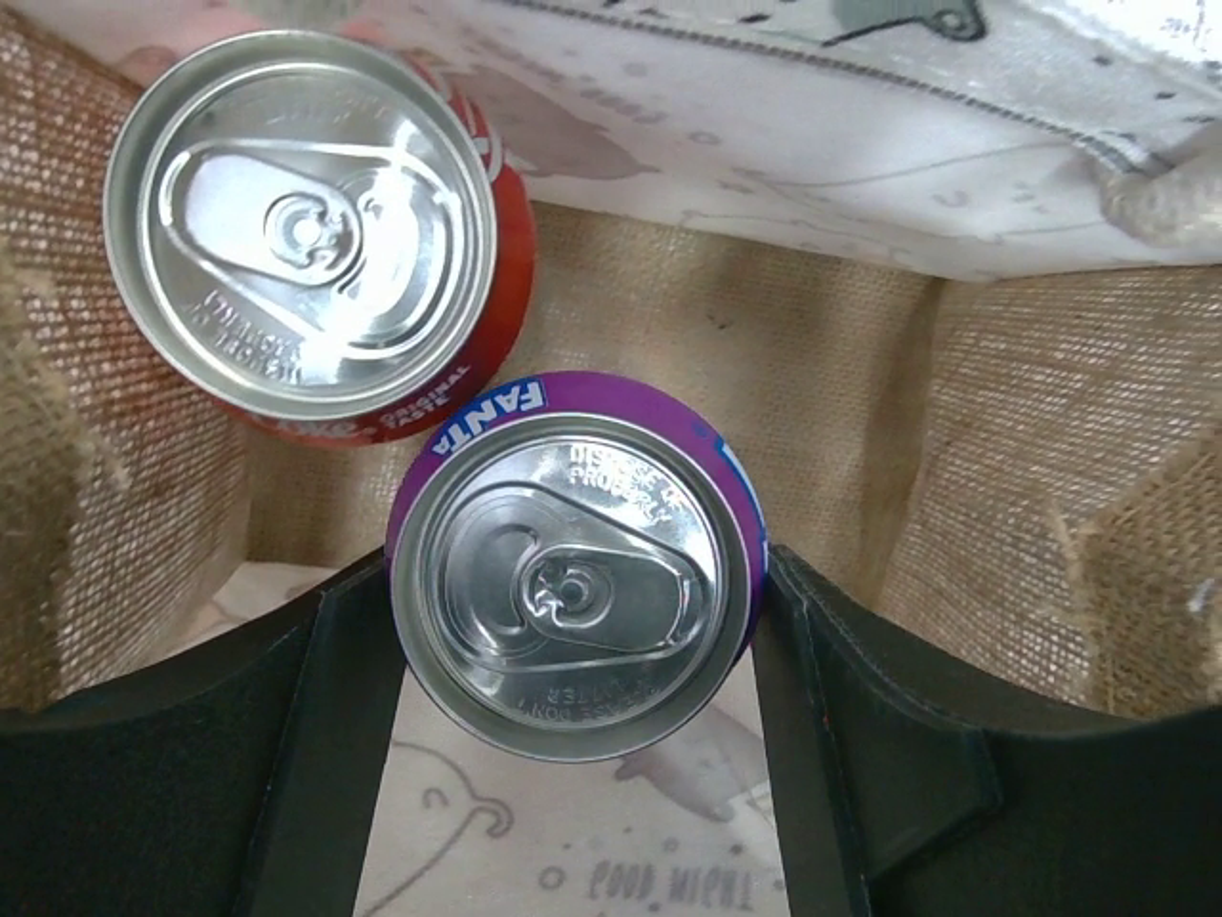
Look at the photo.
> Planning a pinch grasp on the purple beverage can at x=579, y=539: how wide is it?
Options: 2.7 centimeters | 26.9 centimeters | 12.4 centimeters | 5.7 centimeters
5.7 centimeters
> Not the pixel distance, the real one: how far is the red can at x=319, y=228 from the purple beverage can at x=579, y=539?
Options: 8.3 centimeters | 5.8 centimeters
5.8 centimeters
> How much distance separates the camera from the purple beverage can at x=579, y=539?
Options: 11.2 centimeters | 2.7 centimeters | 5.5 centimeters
11.2 centimeters
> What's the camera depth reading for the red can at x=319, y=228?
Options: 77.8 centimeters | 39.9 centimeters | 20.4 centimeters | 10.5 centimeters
10.5 centimeters
